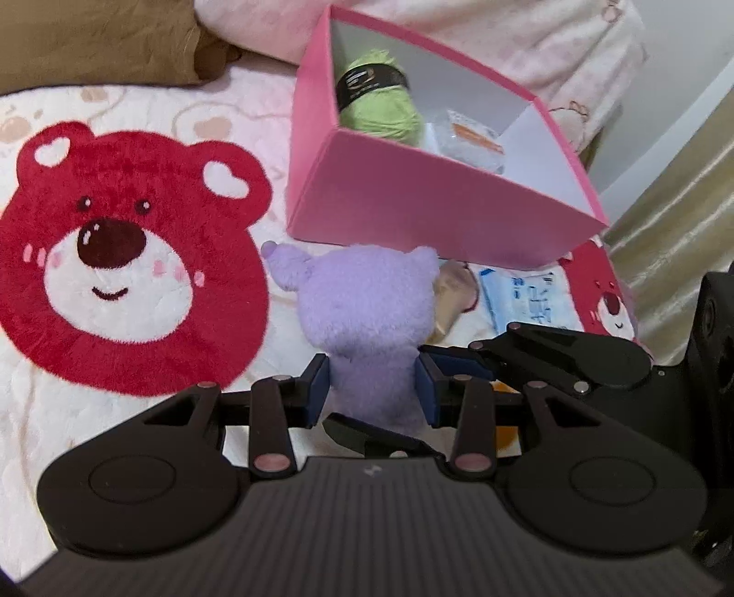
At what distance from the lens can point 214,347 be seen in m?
0.19

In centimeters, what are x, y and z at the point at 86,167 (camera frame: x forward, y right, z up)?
(18.8, -22.2, 9.2)

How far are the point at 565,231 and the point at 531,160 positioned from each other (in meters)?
0.14

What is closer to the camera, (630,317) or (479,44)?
(479,44)

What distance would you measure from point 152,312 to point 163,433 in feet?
0.47

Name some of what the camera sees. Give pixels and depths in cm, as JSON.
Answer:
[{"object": "green yarn ball", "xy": [381, 101], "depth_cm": 26.2}, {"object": "purple plush bear", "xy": [367, 303], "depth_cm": 15.5}, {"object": "bear-print blanket", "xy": [129, 257], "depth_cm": 18.3}, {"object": "blue-printed tissue pack", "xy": [528, 299], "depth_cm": 30.7}, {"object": "orange label", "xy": [477, 140], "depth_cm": 37.0}, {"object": "pink box", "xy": [413, 193], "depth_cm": 21.4}]

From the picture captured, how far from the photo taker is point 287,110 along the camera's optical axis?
305 millimetres

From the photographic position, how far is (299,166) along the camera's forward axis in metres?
0.23

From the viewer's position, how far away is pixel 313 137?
0.19 metres

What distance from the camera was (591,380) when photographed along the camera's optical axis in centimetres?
12.7

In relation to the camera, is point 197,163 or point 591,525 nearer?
point 591,525

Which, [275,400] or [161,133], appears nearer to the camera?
[275,400]

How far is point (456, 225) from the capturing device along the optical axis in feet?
0.84

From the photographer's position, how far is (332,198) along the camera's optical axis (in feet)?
0.69

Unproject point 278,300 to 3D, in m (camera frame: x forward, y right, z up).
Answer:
(0.224, -0.061, -0.011)

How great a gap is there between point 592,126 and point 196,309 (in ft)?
1.90

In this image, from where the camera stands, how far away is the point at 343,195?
8.19 inches

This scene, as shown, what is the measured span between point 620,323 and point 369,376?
445 mm
